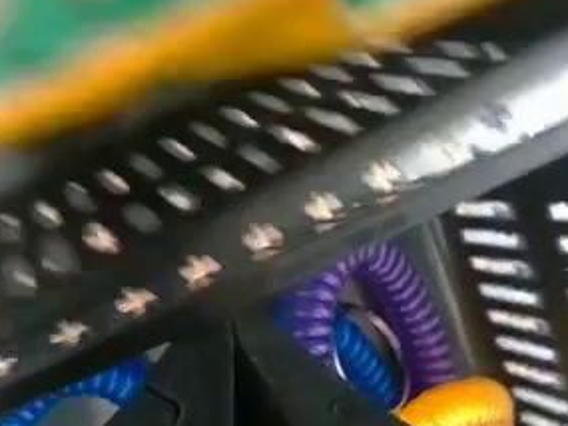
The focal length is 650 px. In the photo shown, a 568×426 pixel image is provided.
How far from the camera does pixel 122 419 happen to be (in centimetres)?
6.5

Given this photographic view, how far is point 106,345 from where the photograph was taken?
0.099 meters

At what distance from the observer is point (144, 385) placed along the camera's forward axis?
0.074 meters

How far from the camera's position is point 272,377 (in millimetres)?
79

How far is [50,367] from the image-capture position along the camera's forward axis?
10.0 centimetres

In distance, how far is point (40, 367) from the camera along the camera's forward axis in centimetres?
10.0

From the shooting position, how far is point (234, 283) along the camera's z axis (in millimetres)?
101

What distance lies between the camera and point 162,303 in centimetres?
10.0
